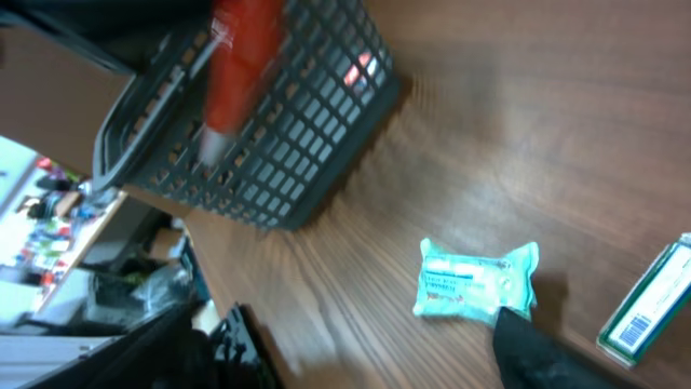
Q: Suppose you drive the end effector forward by 3 in. Would you still come up short of the teal packet at (469,285)?
1) Yes 2) No
A: 1
Q: Which way is the teal packet at (469,285), left or right of the gripper jaws?
1) left 2) right
A: 2
Q: How far away from the viewer does the basket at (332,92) sit?
1) 11 in 2) 19 in
A: 2
Q: aim check on the basket, tolerance 2 in
1) No 2) Yes
A: 2
